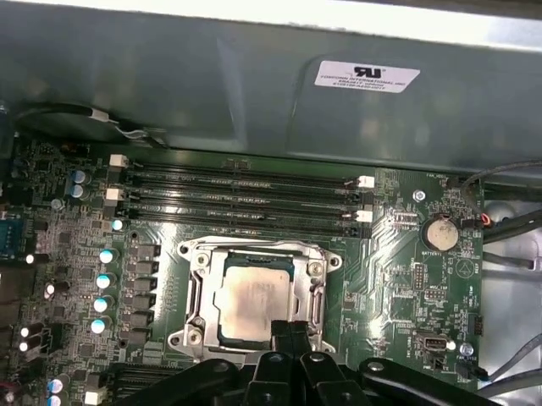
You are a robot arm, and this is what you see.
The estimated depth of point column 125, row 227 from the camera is 20.8 centimeters.
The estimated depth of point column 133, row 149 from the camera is 21.3 centimeters.
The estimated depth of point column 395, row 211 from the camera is 21.5 centimeters.
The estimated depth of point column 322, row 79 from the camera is 11.0 centimeters.
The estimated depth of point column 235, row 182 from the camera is 21.1 centimeters.
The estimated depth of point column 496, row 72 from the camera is 9.5 centimeters.
